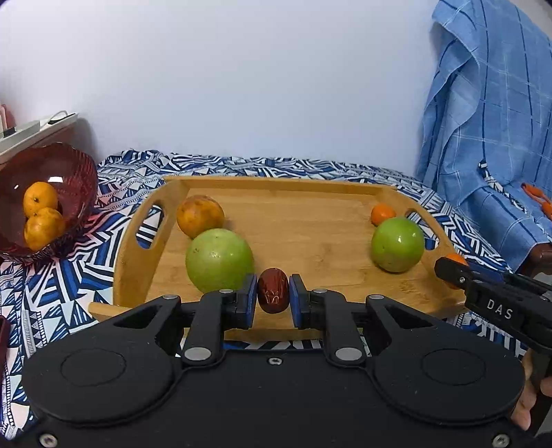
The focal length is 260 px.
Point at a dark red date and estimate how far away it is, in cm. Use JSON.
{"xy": [273, 286], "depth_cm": 13.7}
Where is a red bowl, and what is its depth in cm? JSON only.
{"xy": [56, 164], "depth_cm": 30.5}
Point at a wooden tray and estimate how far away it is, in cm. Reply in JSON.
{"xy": [313, 229], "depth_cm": 31.5}
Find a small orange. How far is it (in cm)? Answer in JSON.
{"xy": [382, 212], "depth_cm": 31.9}
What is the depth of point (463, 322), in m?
0.207
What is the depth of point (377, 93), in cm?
56.7
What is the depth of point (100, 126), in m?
0.538
